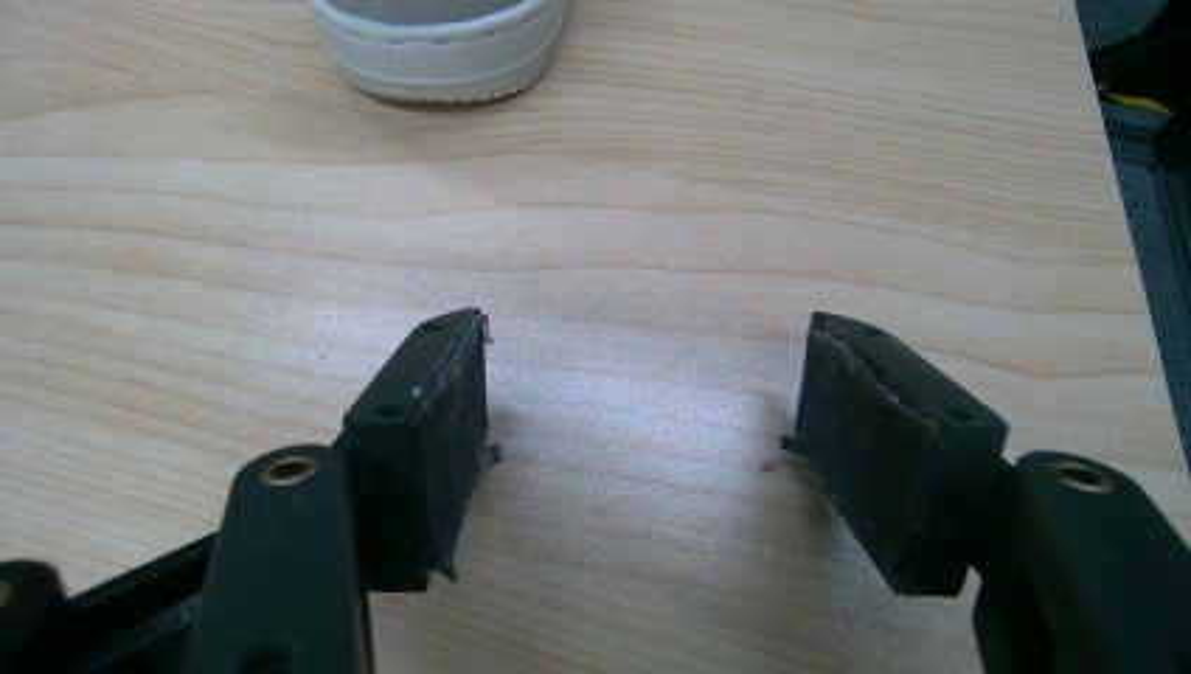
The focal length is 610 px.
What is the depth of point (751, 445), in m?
0.107
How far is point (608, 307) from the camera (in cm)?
12.1
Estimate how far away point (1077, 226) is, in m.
0.132
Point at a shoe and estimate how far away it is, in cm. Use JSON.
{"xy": [419, 49], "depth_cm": 12.9}
